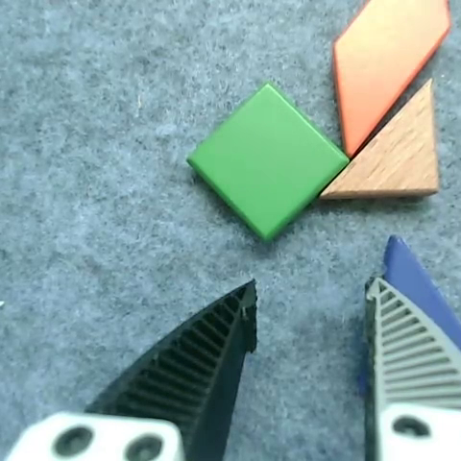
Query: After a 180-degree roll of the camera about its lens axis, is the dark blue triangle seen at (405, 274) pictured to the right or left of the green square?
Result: Left.
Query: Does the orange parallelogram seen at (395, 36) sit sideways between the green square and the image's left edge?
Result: No.
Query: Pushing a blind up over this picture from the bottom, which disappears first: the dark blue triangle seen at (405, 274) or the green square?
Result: The dark blue triangle.
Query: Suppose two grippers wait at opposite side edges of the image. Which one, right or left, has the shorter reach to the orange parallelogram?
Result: Right.
